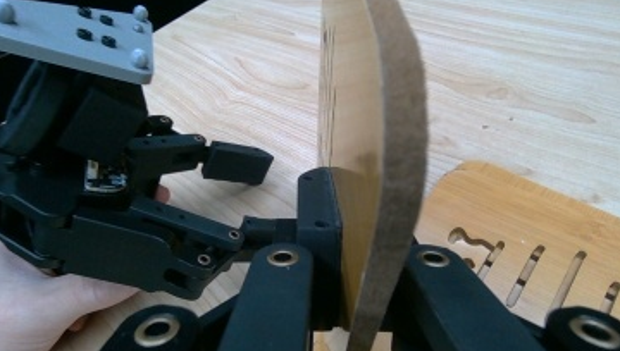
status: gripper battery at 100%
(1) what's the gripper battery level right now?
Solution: 100%
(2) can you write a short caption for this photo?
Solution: a black gripper holds a flat piece upright while a second gripper reaches in from the left.
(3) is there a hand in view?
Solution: yes, part of a hand can be seen at the lower left.
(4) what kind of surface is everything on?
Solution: it's a light surface with a wood-grain look.
(5) Estimate the camera's range to the spot at pixel x=517, y=289. (in cm)
Solution: It's 16 cm away.
(6) What is the distance between the camera and the spot at pixel x=565, y=257? (in cm)
Solution: Estimated at 17 cm.
(7) I need to know: is the spot at pixel x=45, y=231 nearer the camera than the spot at pixel x=453, y=291 is?
Solution: No
(8) Estimate the camera's range to the panel at x=372, y=85. (in cm)
Solution: 5 cm, roughly.
